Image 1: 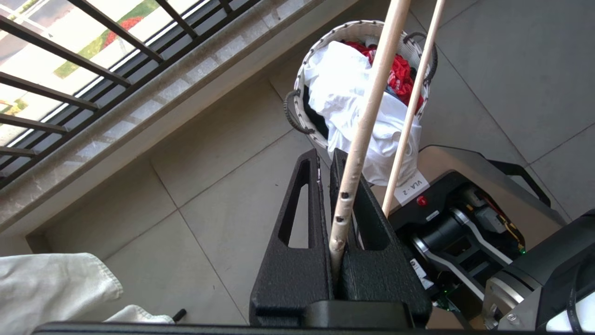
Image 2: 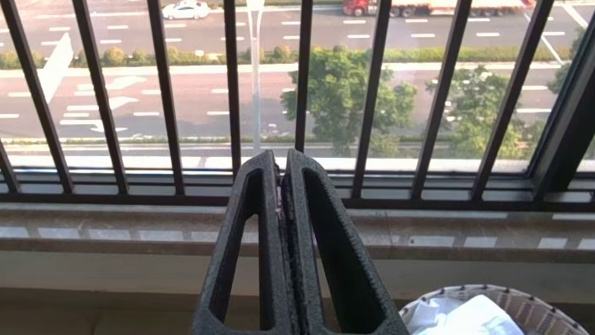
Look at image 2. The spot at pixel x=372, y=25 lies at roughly 98.3 centimeters from the camera.
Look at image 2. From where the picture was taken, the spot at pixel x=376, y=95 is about 105.8 centimeters away.
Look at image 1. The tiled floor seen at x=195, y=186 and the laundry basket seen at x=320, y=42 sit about 78.0 centimeters from each other.
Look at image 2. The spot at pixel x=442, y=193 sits 123.7 centimeters from the camera.
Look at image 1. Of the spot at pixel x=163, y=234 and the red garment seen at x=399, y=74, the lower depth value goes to the red garment seen at x=399, y=74.
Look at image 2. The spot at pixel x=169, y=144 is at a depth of 114.0 centimeters.
